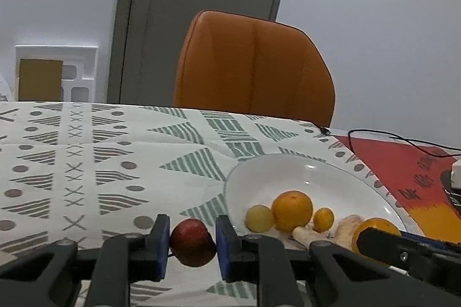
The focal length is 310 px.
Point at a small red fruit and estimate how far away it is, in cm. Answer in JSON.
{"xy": [191, 244], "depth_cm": 12.7}
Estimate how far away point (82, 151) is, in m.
0.35
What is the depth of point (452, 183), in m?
0.48
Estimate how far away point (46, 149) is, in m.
0.35
